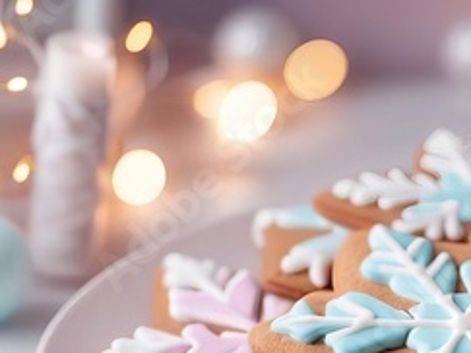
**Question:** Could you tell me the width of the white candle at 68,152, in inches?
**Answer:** 1.0

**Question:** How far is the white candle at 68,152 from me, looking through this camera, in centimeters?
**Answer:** 75.1

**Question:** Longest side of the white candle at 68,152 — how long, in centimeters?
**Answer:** 8.4

